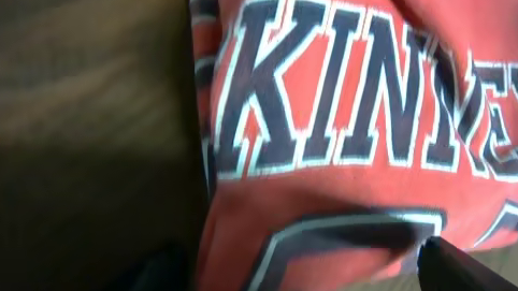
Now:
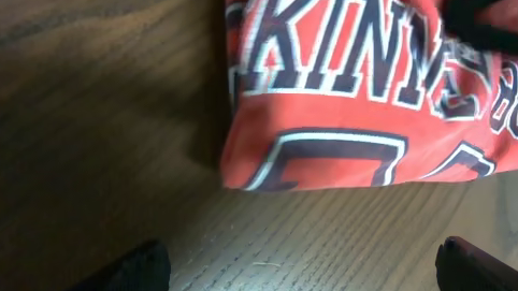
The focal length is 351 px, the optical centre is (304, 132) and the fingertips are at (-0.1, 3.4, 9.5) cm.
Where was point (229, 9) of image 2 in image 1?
[198, 64]
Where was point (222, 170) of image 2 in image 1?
[198, 290]
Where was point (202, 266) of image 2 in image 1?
out of view
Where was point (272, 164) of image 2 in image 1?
[265, 274]
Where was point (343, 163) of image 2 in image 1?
[363, 255]
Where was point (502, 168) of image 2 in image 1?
out of view
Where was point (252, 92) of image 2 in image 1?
[229, 176]
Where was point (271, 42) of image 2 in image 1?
[249, 104]
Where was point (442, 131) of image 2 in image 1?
[488, 194]
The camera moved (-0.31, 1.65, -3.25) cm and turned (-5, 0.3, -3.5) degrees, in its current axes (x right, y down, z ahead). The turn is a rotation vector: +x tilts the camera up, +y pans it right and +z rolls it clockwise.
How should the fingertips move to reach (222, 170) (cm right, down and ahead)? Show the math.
Match in image 1: (198, 290)
Lens distortion: small
With the camera's turn undone = (198, 290) rotated by (5, -0.3, 3.5) degrees = (191, 248)
Disparity in y = 248 - 170 = 78 px
Pixels from centre = 248 - 132 = 116 px
Depth = (focal length · move down - pixels from centre · move ahead) / disparity = (351 · 1.65 - 116 · (-3.25)) / 78 = (579.15 - (-377)) / 78 = 956.15 / 78 = 12.3 cm
Right of the camera = (x - centre x) · depth / focal length = (222 - 304) · 12.3 / 351 = -2.9 cm
Down from the camera = (y - centre y) · depth / focal length = (170 - 132) · 12.3 / 351 = 1.3 cm
From the fingertips = (right, down, depth) - fingertips = (-2.9, 1.3, 12.3) - (-0.1, 3.4, 9.5) = (-2.8, -2.1, 2.8) cm
Between the fingers? no
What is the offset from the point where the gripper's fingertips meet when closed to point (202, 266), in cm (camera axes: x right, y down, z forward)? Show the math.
Match in image 1: out of view, so can't triangulate
Depth by eye ≈ 12.5 cm
Right of the camera = (x - centre x) · depth / focal length = (202 - 304) · 12.5 / 351 = -3.6 cm
Down from the camera = (y - centre y) · depth / focal length = (266 - 132) · 12.5 / 351 = 4.8 cm
From the fingertips = (right, down, depth) - fingertips = (-3.6, 4.8, 12.5) - (-0.1, 3.4, 9.5) = (-3.5, 1.4, 3.0) cm
Between the fingers? no
